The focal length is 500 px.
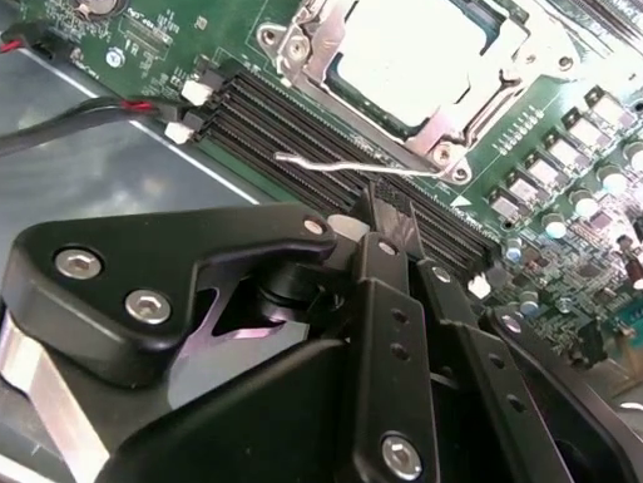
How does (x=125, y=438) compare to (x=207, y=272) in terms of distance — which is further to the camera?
(x=207, y=272)

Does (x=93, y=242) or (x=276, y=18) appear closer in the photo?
(x=93, y=242)

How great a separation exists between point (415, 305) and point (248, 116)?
13.7 centimetres

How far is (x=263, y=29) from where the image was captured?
0.622 feet

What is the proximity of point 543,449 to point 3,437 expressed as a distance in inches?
4.46

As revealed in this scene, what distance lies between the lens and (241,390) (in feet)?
0.23

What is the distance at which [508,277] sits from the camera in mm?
221

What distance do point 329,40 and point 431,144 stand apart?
0.06 metres

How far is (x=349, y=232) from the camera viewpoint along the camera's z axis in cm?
13.3

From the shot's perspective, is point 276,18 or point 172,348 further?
point 276,18

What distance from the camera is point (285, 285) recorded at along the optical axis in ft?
0.37

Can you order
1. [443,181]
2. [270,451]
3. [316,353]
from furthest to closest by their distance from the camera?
1. [443,181]
2. [316,353]
3. [270,451]

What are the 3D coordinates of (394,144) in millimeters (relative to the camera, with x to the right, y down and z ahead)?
(30, -39, 202)

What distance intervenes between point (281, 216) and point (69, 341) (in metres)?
0.05

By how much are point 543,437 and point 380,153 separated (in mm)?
147

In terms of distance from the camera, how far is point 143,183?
0.661 ft

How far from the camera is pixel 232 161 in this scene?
0.23 meters

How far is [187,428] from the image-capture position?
0.204 ft

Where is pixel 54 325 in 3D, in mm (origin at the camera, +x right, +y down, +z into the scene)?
(-38, 12, 71)

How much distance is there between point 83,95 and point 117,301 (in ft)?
0.57

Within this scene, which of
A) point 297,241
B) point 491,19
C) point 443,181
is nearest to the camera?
point 297,241

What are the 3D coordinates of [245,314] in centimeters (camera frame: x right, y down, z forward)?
(-1.7, 1.6, 11.1)

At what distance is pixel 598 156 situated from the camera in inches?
7.33
